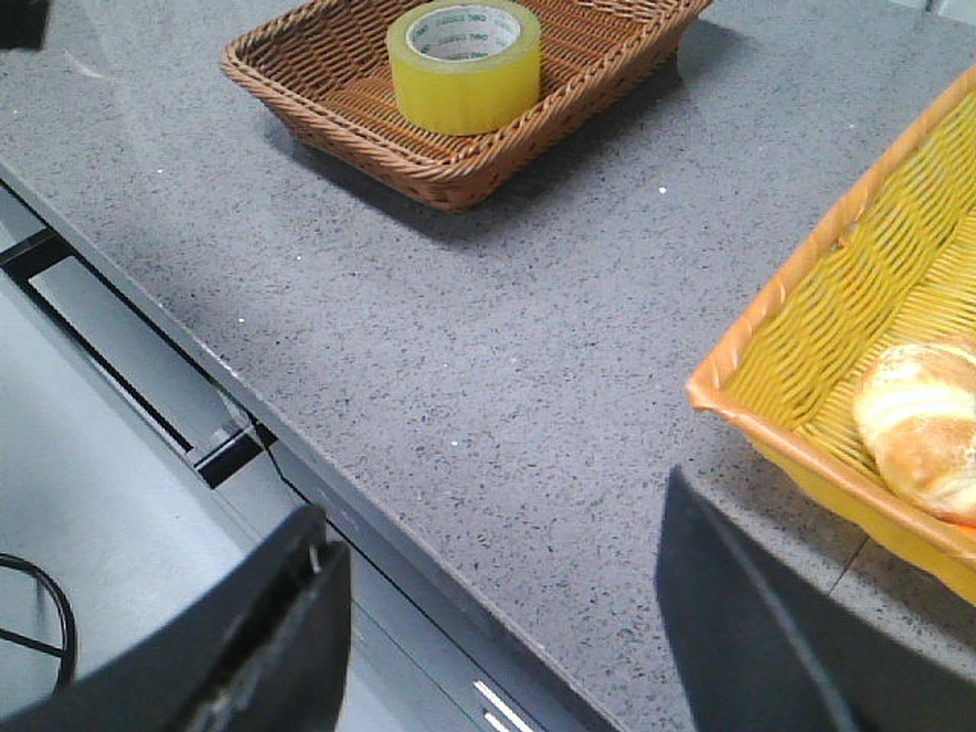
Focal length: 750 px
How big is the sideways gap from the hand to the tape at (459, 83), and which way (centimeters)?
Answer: Left 2.2 cm
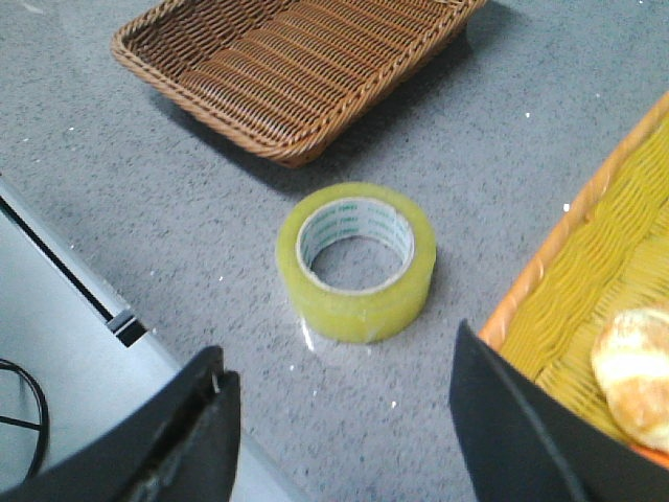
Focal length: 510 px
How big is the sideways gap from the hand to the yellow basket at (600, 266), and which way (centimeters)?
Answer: Right 18.0 cm
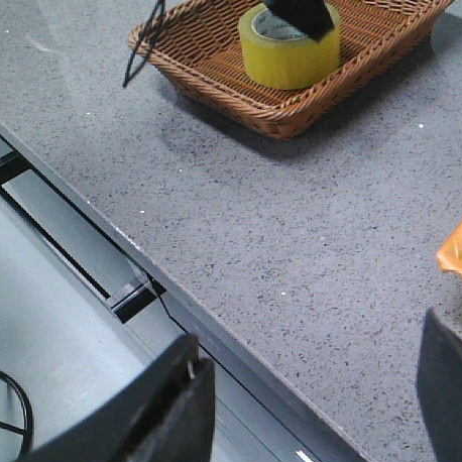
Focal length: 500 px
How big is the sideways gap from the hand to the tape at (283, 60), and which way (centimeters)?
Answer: Left 2.5 cm
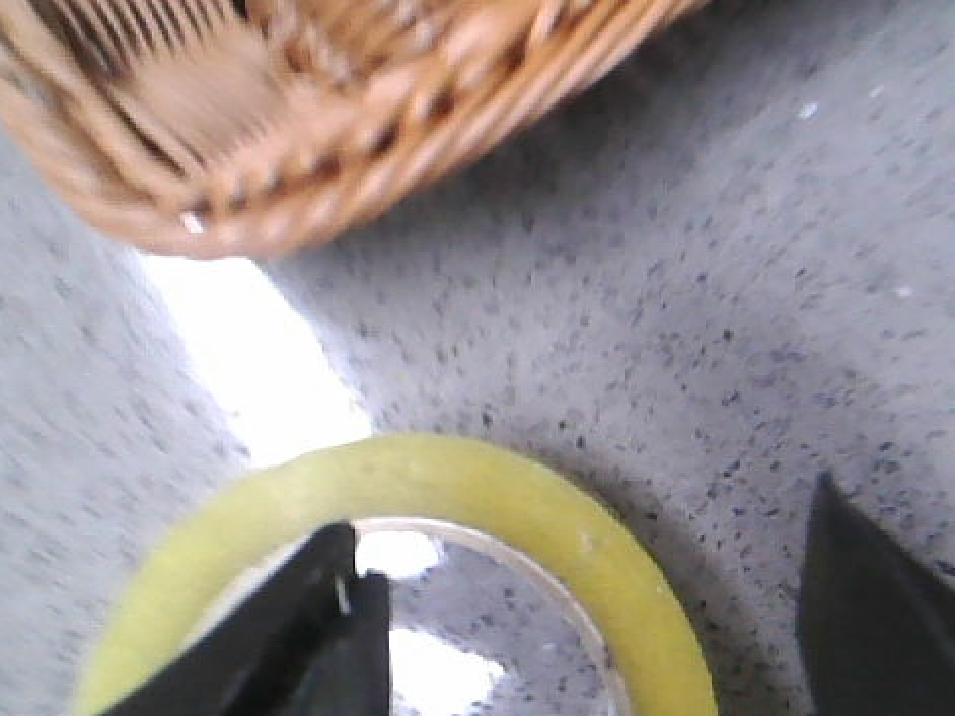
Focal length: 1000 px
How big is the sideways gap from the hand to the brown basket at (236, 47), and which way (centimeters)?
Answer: Left 7.0 cm
